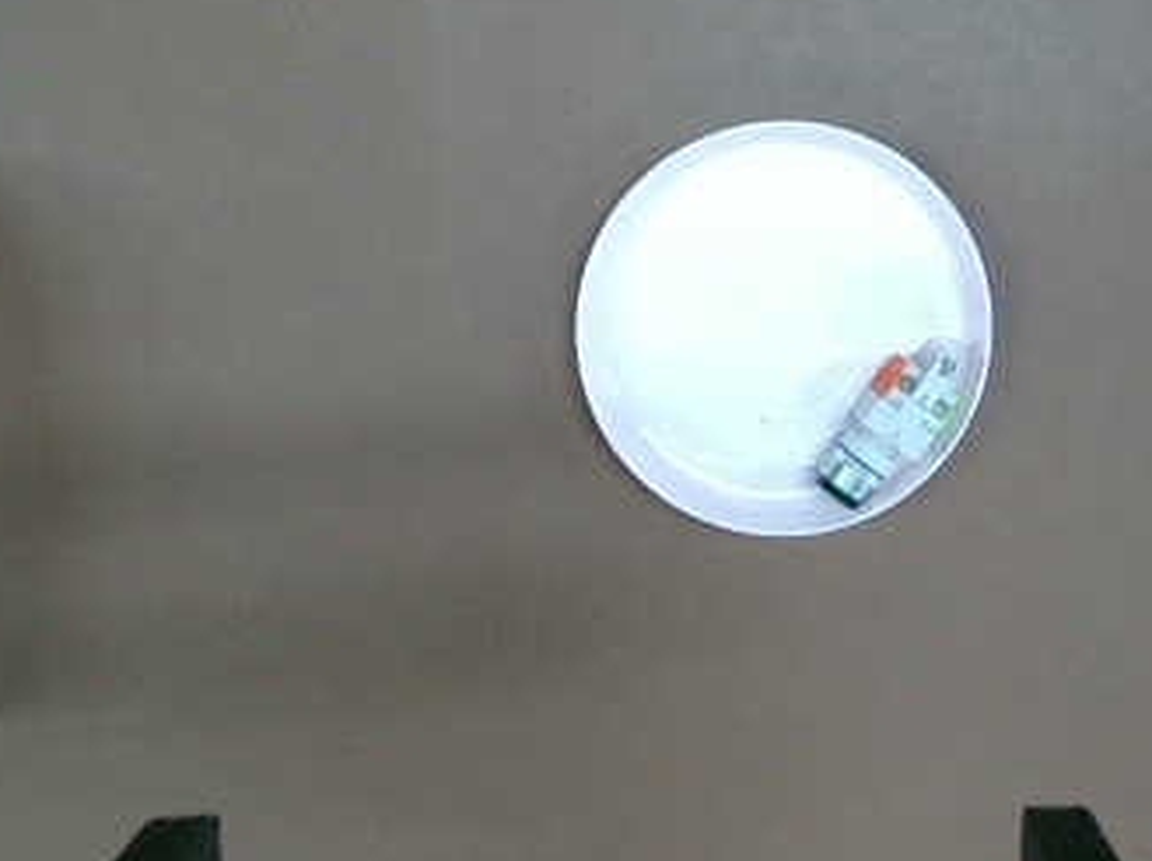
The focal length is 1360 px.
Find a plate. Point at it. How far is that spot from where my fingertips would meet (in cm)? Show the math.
Where the fingertips would meet: at (622, 838), depth ≈ 16.4 cm
Plate: at (786, 253), depth ≈ 61.1 cm
Forward = object depth - fingertip depth = 61.1 - 16.4 = 44.7 cm
Right of the fingertips ≈ 4.4 cm
Down from the fingertips ≈ -10.1 cm
Total distance = sqrt(forward^2 + right^2 + down^2) = sqrt(44.7^2 + 4.4^2 + (-10.1)^2) = 46.0 cm
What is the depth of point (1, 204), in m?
0.602
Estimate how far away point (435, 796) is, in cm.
63.6
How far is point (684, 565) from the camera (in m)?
0.628
